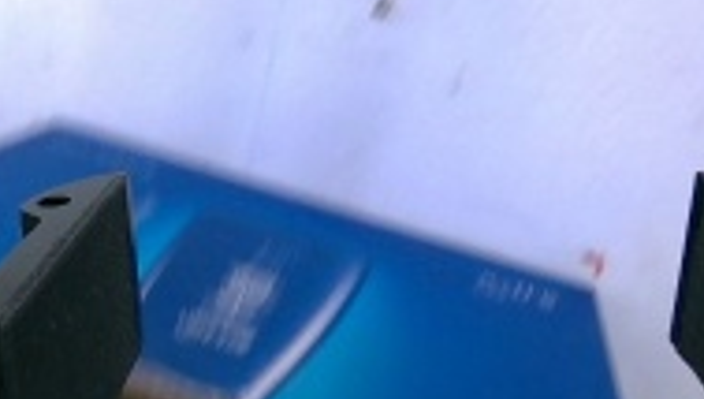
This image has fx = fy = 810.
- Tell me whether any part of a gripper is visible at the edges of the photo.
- Yes, on both sides.
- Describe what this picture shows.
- A blurry blue box-like object with pale printing lies on a whitish surface, with dark gripper fingers at the left and right edges.
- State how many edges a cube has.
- A cube has twelve edges.
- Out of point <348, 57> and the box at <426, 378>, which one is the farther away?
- Point <348, 57>.
